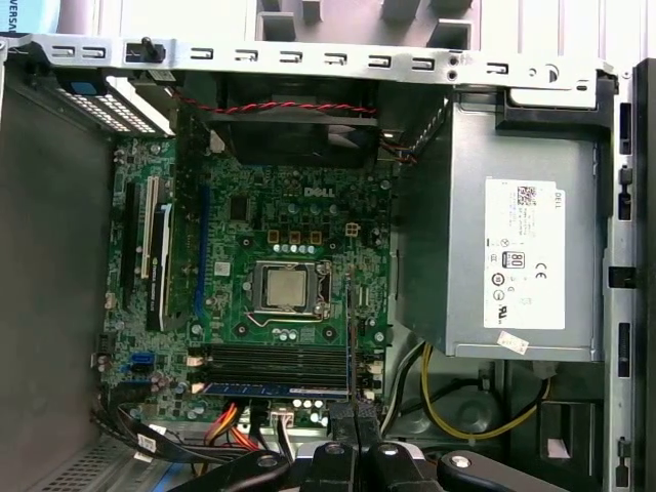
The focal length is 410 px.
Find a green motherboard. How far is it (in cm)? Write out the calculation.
Position in the image: (249, 269)
Edge pixels: (108, 260), (387, 284)
Span in pixels = √((387 − 108)² + (284 − 260)²) = 280 px
Physical span ≈ 24.2 cm
Distance = focal length × physical span ÷ span in pixels = 410 × 24.2 ÷ 280 = 35.4 cm
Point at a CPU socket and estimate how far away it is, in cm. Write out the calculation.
Position in the image: (288, 287)
Edge pixels: (253, 288), (330, 289)
Span in pixels = √((330 − 253)² + (289 − 288)²) = 77 px
Physical span ≈ 6.5 cm
Distance = focal length × physical span ÷ span in pixels = 410 × 6.5 ÷ 77 = 34.6 cm
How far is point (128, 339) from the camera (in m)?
0.34
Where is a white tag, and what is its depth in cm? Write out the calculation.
Position in the image: (525, 210)
Edge pixels: (524, 180), (524, 328)
Span in pixels = 328 − 180 = 148 px
Physical span ≈ 7.7 cm
Distance = focal length × physical span ÷ span in pixels = 410 × 7.7 ÷ 148 = 21.3 cm
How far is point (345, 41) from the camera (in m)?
0.37
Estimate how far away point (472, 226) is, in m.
0.21
